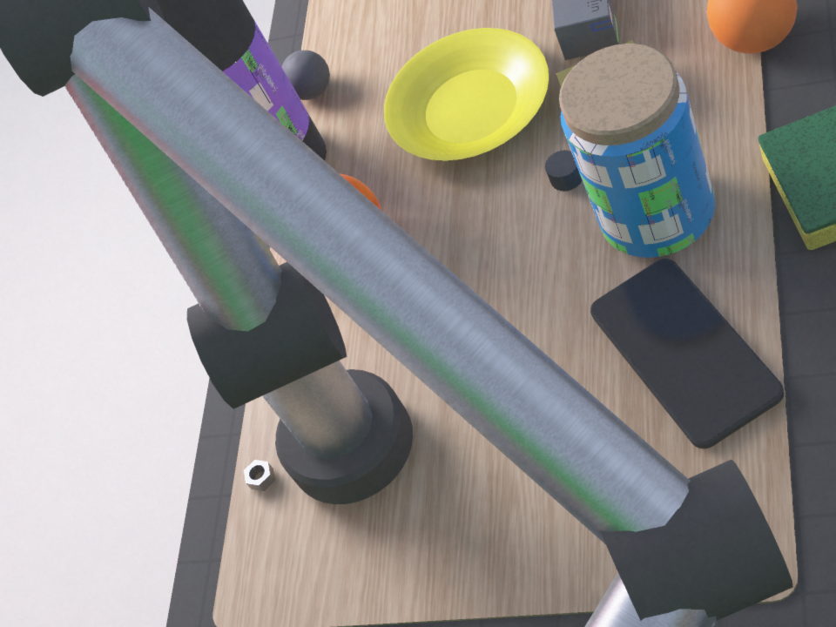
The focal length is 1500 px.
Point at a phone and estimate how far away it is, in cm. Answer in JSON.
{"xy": [686, 353], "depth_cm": 103.6}
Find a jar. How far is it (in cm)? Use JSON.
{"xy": [637, 150], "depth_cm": 99.7}
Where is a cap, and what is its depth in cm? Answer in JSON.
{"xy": [562, 171], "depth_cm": 114.9}
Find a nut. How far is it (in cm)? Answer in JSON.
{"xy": [254, 471], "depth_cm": 110.4}
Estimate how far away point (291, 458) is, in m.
1.062
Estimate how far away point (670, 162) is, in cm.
101.7
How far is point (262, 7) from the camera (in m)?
2.523
